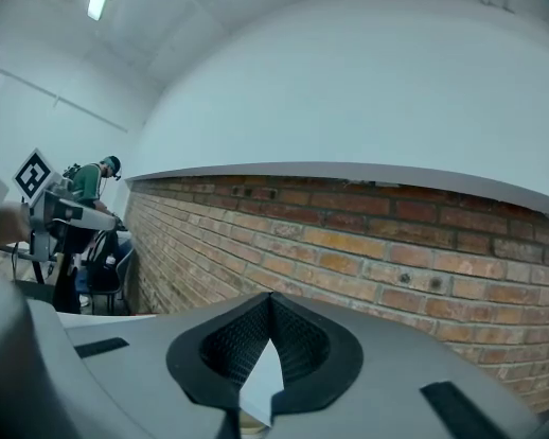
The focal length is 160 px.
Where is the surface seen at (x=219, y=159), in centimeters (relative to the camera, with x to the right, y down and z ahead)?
(-20.5, -22.3, 55.9)

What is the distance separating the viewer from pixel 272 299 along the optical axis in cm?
10.1

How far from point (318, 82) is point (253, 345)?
638 millimetres

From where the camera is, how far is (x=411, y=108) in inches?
10.32

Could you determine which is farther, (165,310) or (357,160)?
(165,310)

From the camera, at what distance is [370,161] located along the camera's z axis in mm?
301

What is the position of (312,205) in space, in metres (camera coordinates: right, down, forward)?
(0.120, -0.045, 0.499)

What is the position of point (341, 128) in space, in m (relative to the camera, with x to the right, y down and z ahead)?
(0.168, -0.225, 0.346)

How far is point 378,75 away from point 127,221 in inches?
102.66

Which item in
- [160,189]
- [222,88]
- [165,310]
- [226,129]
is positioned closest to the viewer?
[226,129]

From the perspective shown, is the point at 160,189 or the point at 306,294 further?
the point at 160,189

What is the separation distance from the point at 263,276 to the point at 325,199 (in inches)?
12.91

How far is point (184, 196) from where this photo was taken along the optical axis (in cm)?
91.1

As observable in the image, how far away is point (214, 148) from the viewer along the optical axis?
0.60 m

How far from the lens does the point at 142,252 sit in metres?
1.15

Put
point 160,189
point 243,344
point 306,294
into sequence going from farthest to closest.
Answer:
point 160,189 > point 306,294 > point 243,344

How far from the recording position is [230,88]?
2.222 feet

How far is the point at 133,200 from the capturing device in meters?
1.65

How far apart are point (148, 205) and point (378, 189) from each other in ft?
5.52

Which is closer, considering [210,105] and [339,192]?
[339,192]

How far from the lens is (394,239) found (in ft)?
1.19

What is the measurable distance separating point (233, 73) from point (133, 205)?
74.49 inches

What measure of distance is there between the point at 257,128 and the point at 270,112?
7.4 centimetres
